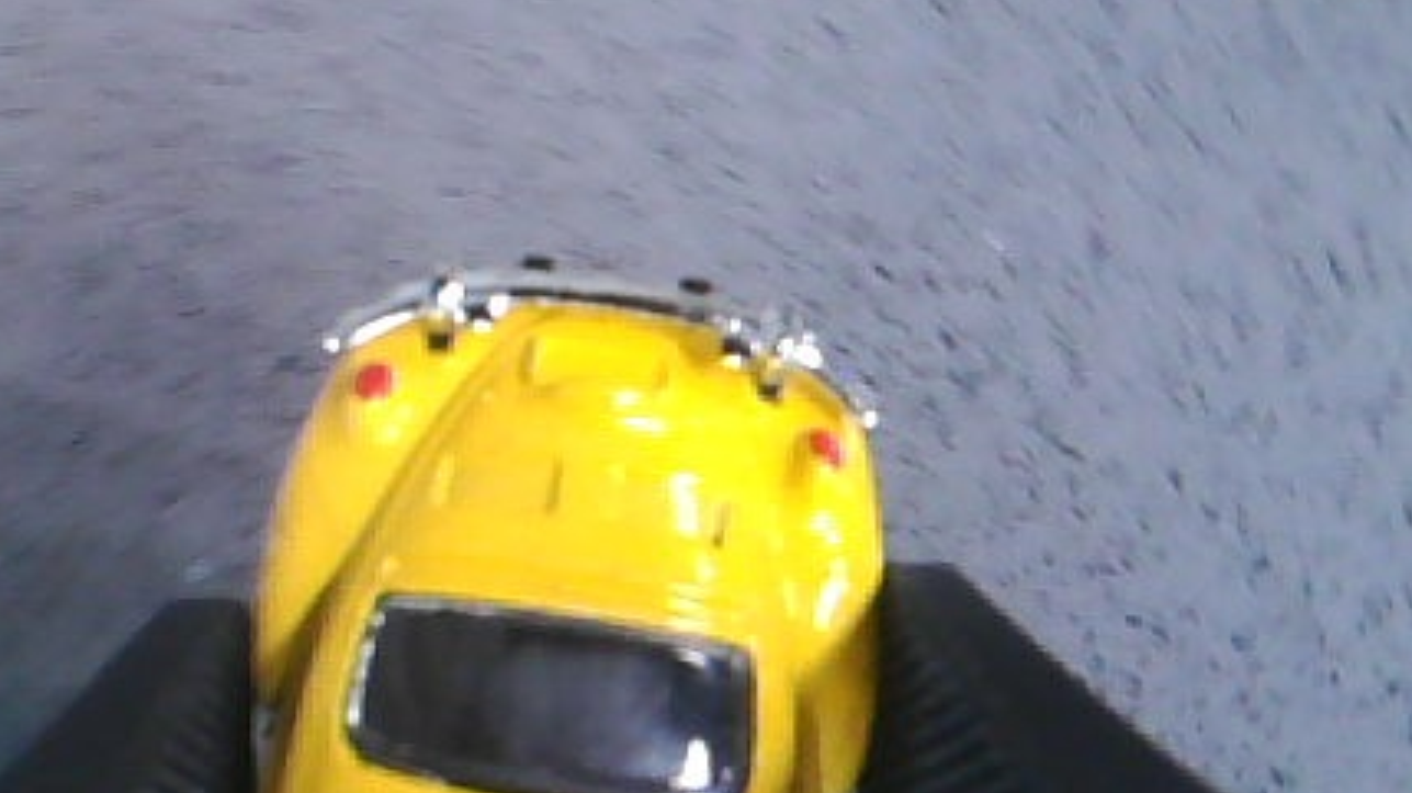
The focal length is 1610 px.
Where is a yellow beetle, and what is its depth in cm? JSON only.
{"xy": [567, 639], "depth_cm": 10.1}
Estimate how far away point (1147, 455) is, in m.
0.280
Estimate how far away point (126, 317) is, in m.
0.319
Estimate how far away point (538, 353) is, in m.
0.112
